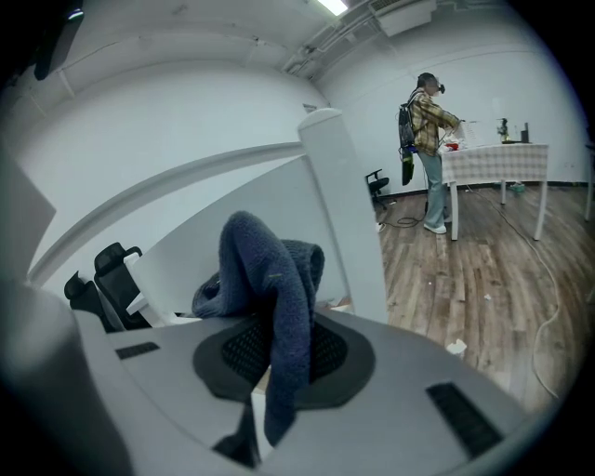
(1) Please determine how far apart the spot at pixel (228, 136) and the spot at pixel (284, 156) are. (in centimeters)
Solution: 83.5 cm
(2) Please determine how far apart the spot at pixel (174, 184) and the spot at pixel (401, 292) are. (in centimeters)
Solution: 204.8 cm
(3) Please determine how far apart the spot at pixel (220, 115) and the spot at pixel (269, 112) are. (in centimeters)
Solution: 68.6 cm
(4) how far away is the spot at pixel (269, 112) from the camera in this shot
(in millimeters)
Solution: 1503 mm
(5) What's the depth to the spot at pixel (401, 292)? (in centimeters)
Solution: 76.8 cm
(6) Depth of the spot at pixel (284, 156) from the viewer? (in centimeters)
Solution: 182.5 cm
